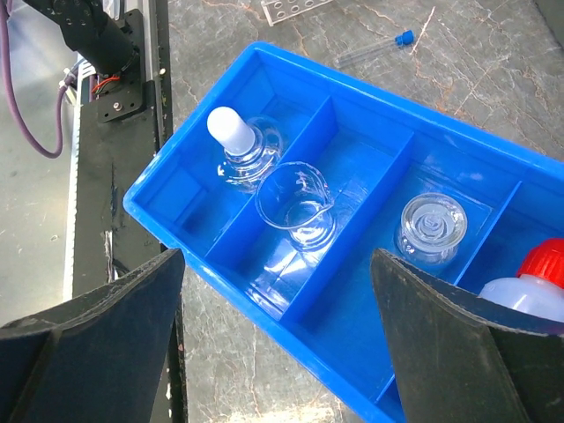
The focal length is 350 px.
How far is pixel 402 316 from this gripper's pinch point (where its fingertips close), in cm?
5.7

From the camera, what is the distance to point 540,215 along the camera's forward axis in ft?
0.831

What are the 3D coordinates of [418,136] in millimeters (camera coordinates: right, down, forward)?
(108, -60, 270)

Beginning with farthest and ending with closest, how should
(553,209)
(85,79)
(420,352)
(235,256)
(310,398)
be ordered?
1. (85,79)
2. (235,256)
3. (310,398)
4. (553,209)
5. (420,352)

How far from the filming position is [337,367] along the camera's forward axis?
232 mm

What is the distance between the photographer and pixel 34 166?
47.5 centimetres

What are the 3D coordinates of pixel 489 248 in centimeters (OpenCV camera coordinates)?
(17.1, 3.0, 28.0)

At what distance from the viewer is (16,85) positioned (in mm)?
555

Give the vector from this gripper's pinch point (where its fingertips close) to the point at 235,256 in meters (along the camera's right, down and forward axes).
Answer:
(-0.040, 0.021, 0.174)

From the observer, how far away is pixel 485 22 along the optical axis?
0.359 metres

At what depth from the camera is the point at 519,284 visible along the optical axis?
0.743 feet

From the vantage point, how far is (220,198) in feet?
1.205

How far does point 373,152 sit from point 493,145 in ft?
0.397

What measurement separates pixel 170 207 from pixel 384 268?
0.259 meters

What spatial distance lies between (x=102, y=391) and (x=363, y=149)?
0.305 meters

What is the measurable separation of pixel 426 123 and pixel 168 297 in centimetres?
21.4

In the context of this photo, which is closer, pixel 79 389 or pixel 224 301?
pixel 79 389

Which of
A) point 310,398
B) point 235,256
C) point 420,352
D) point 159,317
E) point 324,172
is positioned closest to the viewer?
point 420,352

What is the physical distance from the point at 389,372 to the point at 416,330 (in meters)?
0.192

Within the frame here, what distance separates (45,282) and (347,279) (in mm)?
349

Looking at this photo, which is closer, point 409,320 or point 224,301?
point 409,320

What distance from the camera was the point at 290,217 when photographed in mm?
335

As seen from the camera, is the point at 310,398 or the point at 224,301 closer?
the point at 310,398

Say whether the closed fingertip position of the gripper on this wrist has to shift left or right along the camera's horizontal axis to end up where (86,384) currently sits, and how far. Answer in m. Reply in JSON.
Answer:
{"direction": "left", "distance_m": 0.041}

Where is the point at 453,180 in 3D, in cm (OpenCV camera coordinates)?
(14.8, -2.7, 29.3)

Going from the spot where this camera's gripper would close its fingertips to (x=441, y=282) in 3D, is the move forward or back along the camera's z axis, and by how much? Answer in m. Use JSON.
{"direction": "back", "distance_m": 0.045}

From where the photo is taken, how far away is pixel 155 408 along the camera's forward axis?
0.315 meters
